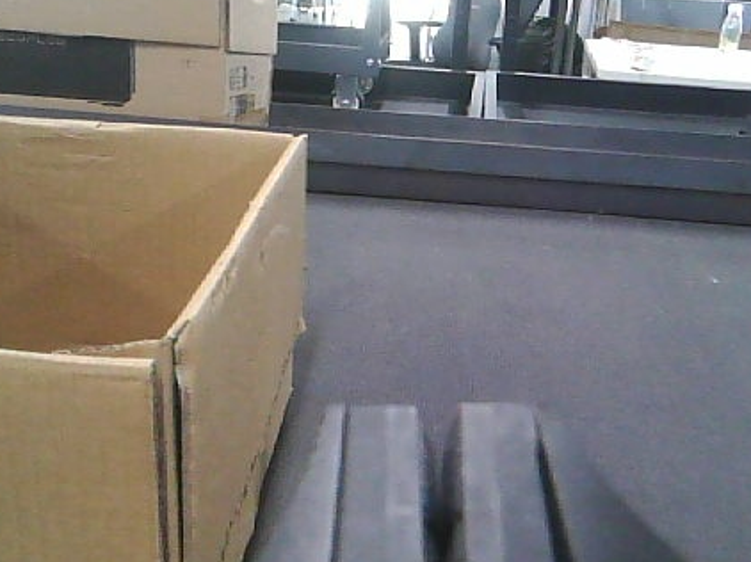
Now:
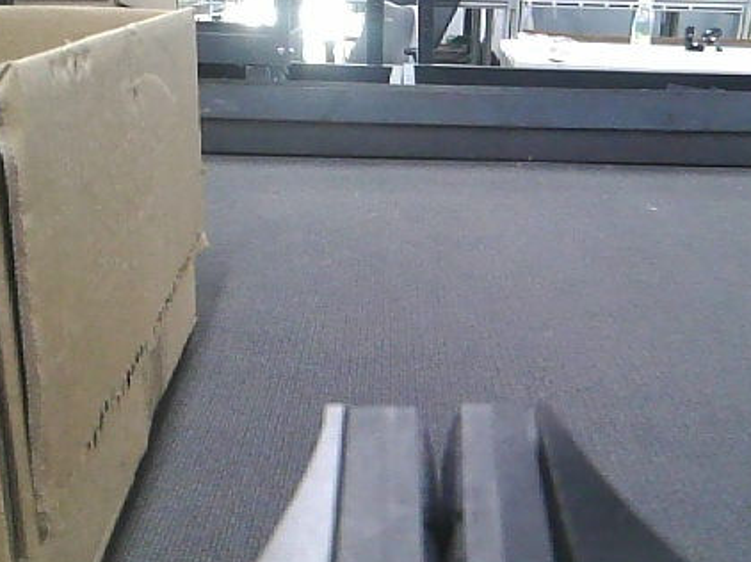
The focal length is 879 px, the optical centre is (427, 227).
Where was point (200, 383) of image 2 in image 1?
[295, 460]
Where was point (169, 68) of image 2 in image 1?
[286, 208]
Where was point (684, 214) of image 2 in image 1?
[743, 289]
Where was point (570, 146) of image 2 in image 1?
[640, 202]
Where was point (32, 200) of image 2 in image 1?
[196, 410]
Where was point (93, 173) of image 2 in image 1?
[232, 351]
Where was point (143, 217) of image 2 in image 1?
[261, 350]
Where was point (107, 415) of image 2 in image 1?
[231, 530]
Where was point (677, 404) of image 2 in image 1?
[709, 515]
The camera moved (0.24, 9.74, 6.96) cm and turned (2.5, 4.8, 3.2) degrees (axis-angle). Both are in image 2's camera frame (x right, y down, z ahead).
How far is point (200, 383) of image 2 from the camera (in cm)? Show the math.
Match in image 1: (295, 460)
Lens distortion: small
Without the rotation = (295, 460) rotated by (-2.5, -4.8, -3.2) degrees = (231, 515)
Disparity in y = 515 - 383 = 132 px
Pixels from centre = 515 - 227 = 288 px
Depth = (focal length * move down - pixels from centre * move ahead) / disparity = (879 * 9.74 - 288 * 6.96) / 132 = (8561.46 - 2004.48) / 132 = 6556.98 / 132 = 49.7 cm
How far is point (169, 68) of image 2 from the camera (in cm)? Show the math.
Match in image 1: (286, 208)
Lens distortion: small
Without the rotation = (286, 208) rotated by (-2.5, -4.8, -3.2) degrees = (209, 256)
Disparity in y = 256 - 68 = 188 px
Pixels from centre = 256 - 227 = 29 px
Depth = (focal length * move down - pixels from centre * move ahead) / disparity = (879 * 9.74 - 29 * 6.96) / 188 = (8561.46 - 201.84) / 188 = 8359.62 / 188 = 44.5 cm
